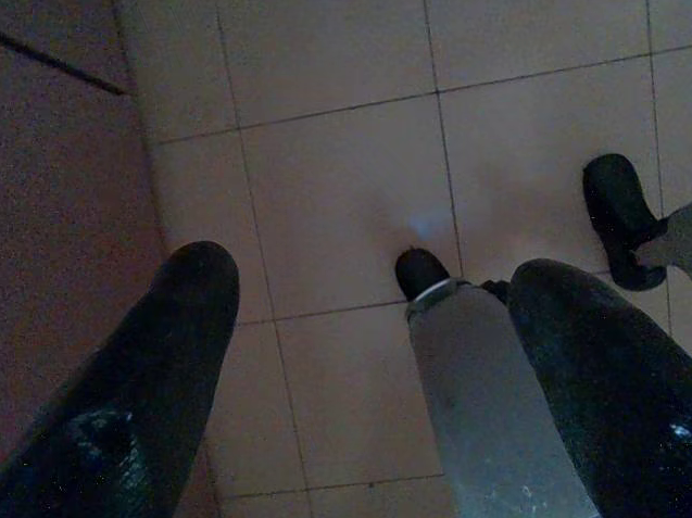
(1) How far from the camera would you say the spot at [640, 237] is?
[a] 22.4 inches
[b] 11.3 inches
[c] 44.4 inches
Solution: [a] 22.4 inches
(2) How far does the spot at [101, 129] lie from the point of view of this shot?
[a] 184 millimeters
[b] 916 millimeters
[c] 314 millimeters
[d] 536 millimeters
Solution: [d] 536 millimeters
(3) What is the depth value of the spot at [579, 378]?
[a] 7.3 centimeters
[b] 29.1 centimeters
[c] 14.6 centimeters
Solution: [a] 7.3 centimeters
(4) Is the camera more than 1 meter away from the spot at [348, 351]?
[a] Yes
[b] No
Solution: [b] No
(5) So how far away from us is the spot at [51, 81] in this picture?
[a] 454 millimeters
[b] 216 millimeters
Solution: [a] 454 millimeters
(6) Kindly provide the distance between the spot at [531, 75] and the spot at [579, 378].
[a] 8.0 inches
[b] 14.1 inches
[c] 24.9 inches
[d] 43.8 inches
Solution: [c] 24.9 inches
